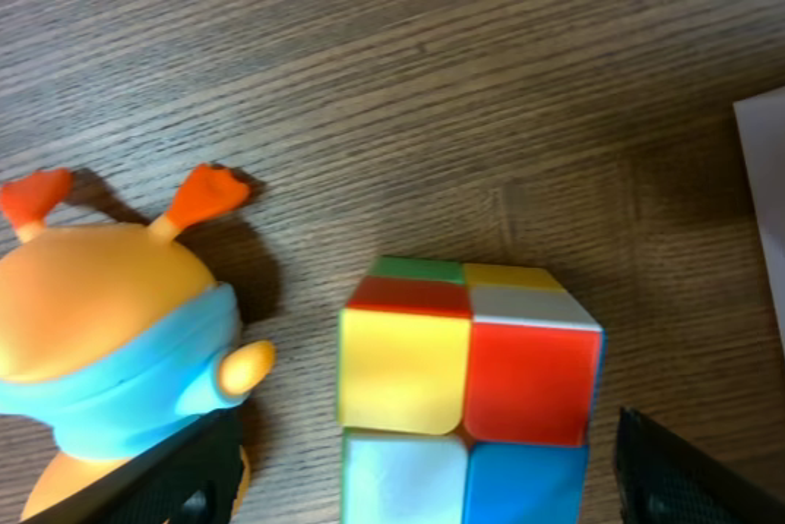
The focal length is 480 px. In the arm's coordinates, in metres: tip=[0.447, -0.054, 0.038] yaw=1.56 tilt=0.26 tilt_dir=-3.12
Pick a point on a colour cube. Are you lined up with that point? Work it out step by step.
Colour cube: pixel (469, 338)
Going straight down, the gripper lands at: (425, 432)
Offset right in the image ~ 0.008 m
Offset up in the image ~ 0.021 m
Image right, in the arm's axes = (cos(yaw), sin(yaw)) = (cos(1.56), sin(1.56)) = (0.011, 1.000)
Image up, in the arm's axes = (-sin(yaw), cos(yaw)) = (-1.000, 0.011)
Move = offset right * image right + offset up * image up = 0.008 * (0.011, 1.000) + 0.021 * (-1.000, 0.011) = (-0.021, 0.008) m
New position = tip + move = (0.447, -0.054) + (-0.021, 0.008) = (0.426, -0.046) m
Length of the move = sqrt((-0.021)**2 + 0.008**2) = 0.022 m
Lined up (within 0.02 m)? 0.022 >= 0.02, so no
